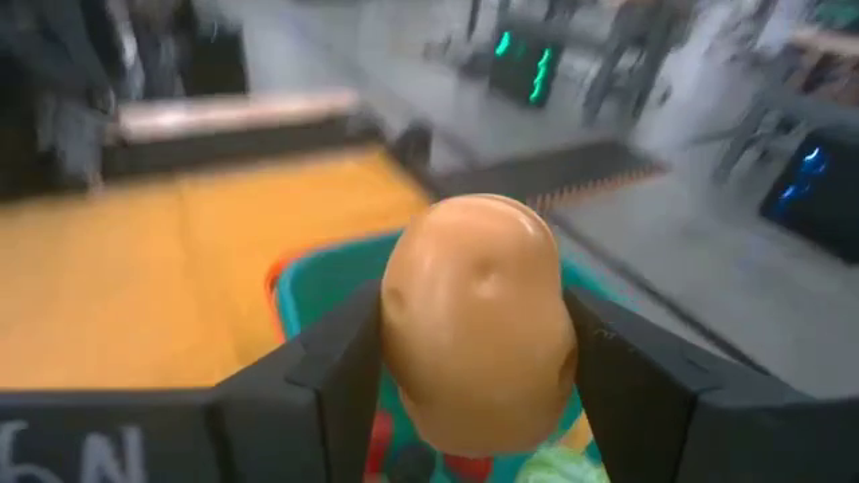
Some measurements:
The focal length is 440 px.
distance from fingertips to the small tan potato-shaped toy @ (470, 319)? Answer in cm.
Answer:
About 2.1 centimetres straight-line.
